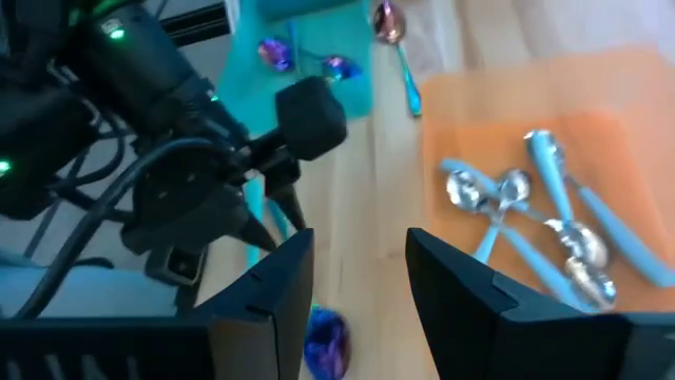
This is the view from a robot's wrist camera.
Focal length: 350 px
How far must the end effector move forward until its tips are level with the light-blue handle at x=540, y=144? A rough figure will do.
~209 mm.
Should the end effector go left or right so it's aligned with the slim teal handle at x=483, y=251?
Right.
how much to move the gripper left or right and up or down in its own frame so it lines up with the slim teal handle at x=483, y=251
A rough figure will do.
112 mm right, then 94 mm down.
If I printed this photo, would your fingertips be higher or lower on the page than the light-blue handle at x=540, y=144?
Lower.
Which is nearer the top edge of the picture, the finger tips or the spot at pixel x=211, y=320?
The finger tips.
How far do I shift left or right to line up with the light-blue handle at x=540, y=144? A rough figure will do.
175 mm right.
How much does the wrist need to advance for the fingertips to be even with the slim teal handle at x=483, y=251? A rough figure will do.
~153 mm.
